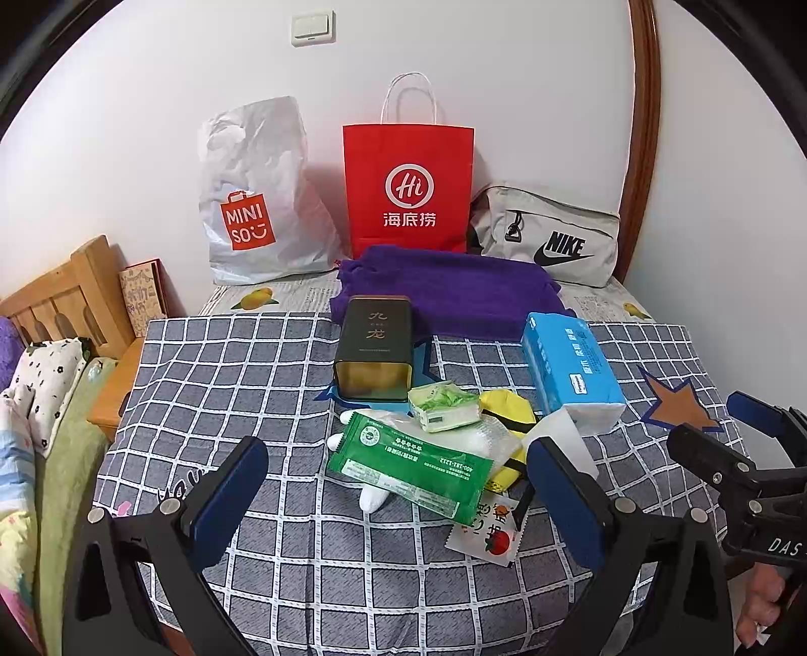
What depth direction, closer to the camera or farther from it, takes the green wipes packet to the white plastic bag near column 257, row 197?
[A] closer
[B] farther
[B] farther
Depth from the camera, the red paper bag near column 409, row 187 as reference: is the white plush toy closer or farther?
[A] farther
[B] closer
[B] closer
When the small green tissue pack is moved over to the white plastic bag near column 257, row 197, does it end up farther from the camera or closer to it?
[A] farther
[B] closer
[A] farther
